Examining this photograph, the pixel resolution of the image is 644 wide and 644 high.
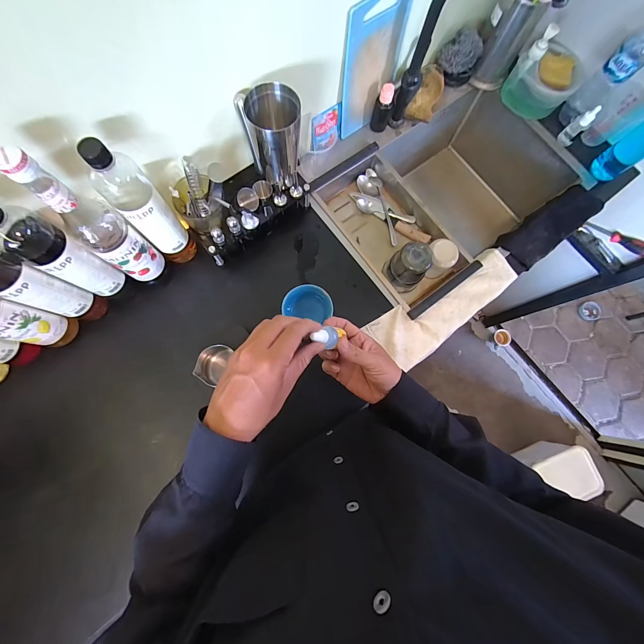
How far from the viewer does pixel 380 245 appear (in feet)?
2.281

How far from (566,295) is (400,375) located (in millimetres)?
1161

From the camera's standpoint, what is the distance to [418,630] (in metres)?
0.156

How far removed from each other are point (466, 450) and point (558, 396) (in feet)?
5.408

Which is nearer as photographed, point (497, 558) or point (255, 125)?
point (497, 558)

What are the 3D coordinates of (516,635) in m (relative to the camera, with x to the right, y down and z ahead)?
(0.098, 0.159, 0.150)

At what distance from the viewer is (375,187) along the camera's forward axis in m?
0.722

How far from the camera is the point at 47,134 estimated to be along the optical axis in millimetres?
361

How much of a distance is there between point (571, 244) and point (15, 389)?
1499 mm

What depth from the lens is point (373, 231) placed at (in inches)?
27.62

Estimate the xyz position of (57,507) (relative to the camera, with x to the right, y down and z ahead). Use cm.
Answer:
(-48.3, 33.9, 54.2)

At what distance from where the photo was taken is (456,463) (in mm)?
380

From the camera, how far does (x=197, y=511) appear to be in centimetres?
28.5

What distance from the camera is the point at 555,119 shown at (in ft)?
2.422

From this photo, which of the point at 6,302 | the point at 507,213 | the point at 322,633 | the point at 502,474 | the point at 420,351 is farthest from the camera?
the point at 507,213

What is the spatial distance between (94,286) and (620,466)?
230.8 centimetres

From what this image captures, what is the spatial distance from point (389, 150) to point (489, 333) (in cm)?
124.9

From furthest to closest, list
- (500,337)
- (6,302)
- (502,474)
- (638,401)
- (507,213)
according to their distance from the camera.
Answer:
(638,401), (500,337), (507,213), (6,302), (502,474)

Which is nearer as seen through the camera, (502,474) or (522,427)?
(502,474)

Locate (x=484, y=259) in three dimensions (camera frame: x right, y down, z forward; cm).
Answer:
(36.4, -14.1, 66.4)

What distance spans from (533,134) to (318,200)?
57.2cm

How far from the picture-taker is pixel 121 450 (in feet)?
1.851

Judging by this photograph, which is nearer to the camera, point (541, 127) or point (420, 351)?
point (420, 351)
